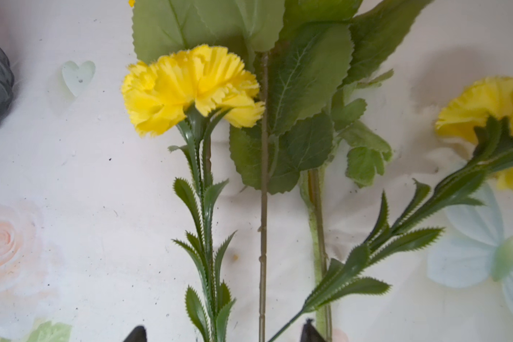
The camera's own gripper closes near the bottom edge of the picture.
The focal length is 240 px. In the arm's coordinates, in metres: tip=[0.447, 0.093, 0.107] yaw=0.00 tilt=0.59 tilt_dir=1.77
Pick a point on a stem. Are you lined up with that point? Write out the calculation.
Stem: at (266, 55)
Going straight down, the gripper lands at: (240, 281)
Offset right in the image ≈ 0.019 m
Offset up in the image ≈ 0.134 m
Image right, in the arm's axes = (cos(yaw), sin(yaw)) = (cos(0.00), sin(0.00)) = (1.000, 0.000)
Image up, in the arm's axes = (-sin(yaw), cos(yaw)) = (0.000, 1.000)
Move = offset right * image right + offset up * image up = 0.019 * (1.000, 0.000) + 0.134 * (0.000, 1.000) = (0.019, 0.134) m
Goal = tip + move = (0.447, 0.093) + (0.019, 0.134) = (0.466, 0.227) m
Distance to move = sqrt(0.019^2 + 0.134^2) = 0.135 m
Lined up (within 0.02 m)? 0.135 >= 0.02, so no
